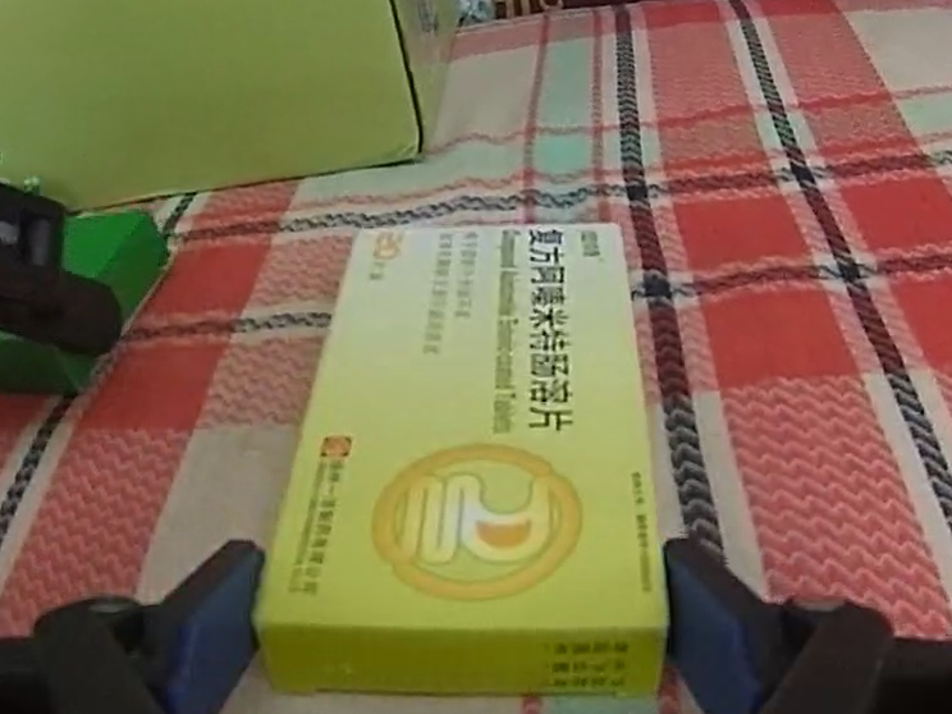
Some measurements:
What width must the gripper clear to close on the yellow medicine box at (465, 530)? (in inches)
Best guess: 2.3in.
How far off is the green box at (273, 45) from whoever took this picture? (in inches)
11.4in.
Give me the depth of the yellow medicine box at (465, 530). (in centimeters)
It's roughly 14.3cm from the lens.
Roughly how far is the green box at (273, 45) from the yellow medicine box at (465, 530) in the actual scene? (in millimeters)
Somewhere around 199mm.
